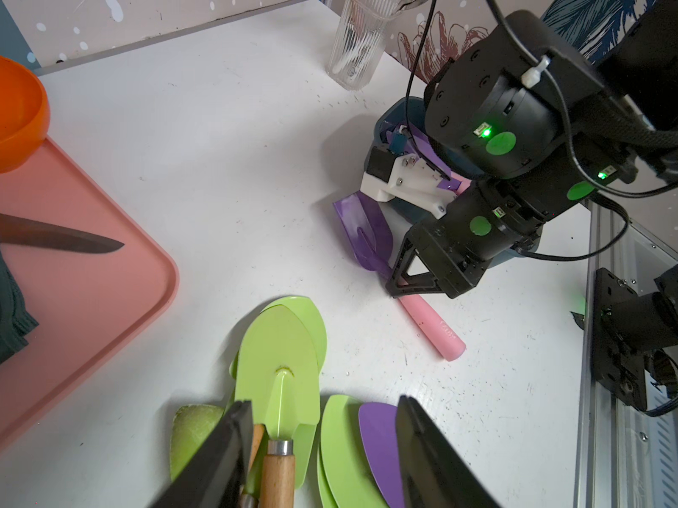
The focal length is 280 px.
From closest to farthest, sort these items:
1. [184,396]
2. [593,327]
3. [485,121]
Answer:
[485,121], [184,396], [593,327]

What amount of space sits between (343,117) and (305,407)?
39.2cm

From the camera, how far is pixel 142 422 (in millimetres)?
204

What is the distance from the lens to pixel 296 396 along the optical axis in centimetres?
22.7

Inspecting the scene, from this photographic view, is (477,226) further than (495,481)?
No

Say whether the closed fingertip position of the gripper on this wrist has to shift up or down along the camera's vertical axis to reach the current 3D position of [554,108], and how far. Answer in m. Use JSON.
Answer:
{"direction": "up", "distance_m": 0.125}

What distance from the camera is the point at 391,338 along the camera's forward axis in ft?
1.006

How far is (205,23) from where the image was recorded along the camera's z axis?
18.58 inches

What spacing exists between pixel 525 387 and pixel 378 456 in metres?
0.210

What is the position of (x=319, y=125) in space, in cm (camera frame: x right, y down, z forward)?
(-3.1, -18.1, 42.3)

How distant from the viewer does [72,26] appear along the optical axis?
0.336 metres

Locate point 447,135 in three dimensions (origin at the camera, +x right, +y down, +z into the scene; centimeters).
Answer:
(6.5, -6.8, 17.6)

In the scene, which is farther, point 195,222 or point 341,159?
point 341,159

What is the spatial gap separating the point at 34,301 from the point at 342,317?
25.6 centimetres

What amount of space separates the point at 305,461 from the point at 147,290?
0.185 metres

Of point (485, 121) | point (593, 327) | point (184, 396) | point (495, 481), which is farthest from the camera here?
point (593, 327)

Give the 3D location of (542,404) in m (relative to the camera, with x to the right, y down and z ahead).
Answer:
(0.229, 0.159, 0.338)

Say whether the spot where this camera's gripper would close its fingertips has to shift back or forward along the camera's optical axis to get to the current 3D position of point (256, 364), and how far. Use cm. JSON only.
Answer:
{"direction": "forward", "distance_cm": 13.1}

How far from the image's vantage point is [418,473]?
78 mm

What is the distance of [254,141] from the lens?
36.5 cm

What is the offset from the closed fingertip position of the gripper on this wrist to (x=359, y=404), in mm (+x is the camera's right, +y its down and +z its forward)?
(22, 77, 163)

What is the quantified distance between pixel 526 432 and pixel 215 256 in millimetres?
365

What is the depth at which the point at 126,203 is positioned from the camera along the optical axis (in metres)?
0.270

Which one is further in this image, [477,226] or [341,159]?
[341,159]

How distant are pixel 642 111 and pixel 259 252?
295mm

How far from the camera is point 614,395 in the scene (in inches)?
14.99

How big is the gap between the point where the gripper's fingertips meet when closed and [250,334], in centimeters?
16.1
